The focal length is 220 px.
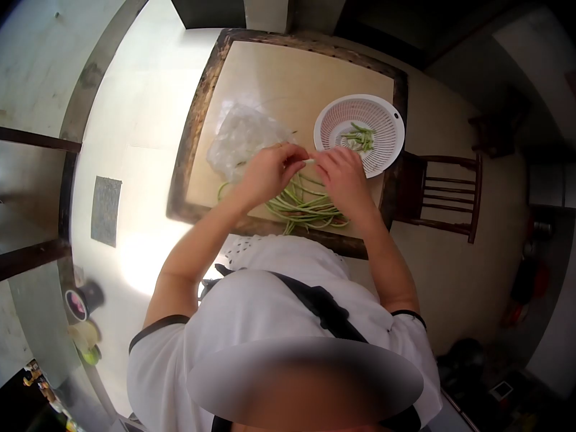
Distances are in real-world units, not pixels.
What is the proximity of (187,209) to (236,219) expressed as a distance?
0.386 m

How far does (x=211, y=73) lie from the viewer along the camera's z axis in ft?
1.965

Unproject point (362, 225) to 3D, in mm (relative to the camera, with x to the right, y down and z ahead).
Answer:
(116, 14, 333)

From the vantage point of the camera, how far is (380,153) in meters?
0.605

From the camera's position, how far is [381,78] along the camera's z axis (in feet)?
2.064

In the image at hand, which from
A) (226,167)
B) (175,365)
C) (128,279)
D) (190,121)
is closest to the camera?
(175,365)

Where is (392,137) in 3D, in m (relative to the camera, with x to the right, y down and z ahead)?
(0.312, -0.233, 0.575)

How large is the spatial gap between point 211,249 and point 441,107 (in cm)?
212.9

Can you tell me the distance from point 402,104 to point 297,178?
0.478 meters

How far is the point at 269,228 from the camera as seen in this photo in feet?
2.164

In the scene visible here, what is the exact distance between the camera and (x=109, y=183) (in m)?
1.207

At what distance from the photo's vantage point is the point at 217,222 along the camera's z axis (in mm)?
310

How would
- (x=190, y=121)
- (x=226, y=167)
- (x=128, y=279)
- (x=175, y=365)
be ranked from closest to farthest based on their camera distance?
(x=175, y=365) < (x=226, y=167) < (x=190, y=121) < (x=128, y=279)

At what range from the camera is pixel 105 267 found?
124.7 centimetres

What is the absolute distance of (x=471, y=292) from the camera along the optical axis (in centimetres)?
195.0

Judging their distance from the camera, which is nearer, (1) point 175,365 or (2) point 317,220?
(1) point 175,365

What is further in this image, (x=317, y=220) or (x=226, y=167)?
(x=317, y=220)

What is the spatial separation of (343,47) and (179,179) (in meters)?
0.733

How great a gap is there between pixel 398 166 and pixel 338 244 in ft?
1.083

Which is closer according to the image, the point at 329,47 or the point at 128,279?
the point at 329,47

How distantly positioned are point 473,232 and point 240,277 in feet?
3.233

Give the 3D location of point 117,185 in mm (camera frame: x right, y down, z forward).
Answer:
(-1203, -216, 1216)

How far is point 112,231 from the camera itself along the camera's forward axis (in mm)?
1241
